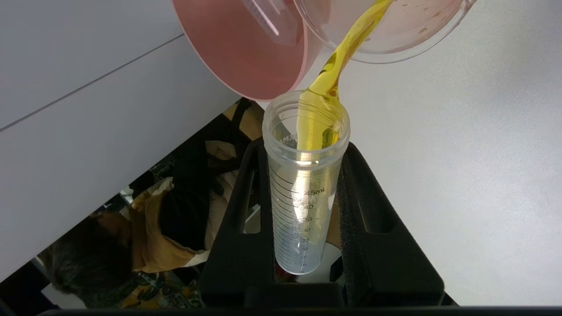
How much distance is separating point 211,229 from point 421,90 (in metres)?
0.995

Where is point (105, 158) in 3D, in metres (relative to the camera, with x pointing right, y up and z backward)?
(-0.317, -0.004, -0.517)

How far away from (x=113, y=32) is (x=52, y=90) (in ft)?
0.309

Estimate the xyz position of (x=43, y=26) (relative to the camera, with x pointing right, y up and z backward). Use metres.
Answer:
(-0.215, 0.118, -0.258)

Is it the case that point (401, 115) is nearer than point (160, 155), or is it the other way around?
point (401, 115)

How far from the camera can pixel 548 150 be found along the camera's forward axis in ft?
0.661

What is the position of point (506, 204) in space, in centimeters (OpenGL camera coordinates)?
(20.4, -4.3, -24.9)

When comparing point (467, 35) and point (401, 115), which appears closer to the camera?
point (467, 35)

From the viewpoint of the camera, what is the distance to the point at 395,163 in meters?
0.308

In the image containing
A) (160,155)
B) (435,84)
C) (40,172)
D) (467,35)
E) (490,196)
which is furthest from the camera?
(160,155)

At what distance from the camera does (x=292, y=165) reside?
0.336 feet

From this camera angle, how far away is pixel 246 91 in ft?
0.886

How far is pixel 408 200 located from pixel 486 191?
86 mm

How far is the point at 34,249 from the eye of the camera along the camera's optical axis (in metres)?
0.563

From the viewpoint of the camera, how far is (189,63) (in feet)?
1.639

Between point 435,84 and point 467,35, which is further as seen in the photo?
point 435,84

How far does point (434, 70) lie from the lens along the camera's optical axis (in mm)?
219

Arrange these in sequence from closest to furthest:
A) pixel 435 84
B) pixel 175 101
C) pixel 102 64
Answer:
pixel 435 84 → pixel 102 64 → pixel 175 101

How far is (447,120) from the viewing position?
237 mm

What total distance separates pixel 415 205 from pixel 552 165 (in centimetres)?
13.9

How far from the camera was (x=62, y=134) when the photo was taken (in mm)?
382

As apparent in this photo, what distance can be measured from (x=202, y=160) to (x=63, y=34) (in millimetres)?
792

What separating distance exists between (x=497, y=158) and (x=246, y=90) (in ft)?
0.733
